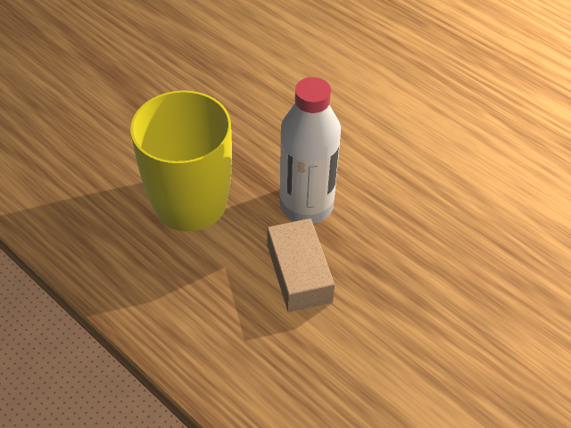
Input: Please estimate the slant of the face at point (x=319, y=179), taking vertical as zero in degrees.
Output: 0
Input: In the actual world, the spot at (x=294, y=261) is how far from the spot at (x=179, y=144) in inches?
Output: 6.7
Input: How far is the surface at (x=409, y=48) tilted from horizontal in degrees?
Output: 0
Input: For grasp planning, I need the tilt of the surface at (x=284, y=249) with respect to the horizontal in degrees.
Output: 0
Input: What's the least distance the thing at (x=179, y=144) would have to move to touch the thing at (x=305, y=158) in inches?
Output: 1.7
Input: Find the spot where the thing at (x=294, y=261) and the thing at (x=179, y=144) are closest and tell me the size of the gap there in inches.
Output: 2.0
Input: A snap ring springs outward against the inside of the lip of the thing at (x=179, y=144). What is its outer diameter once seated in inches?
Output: 3.3
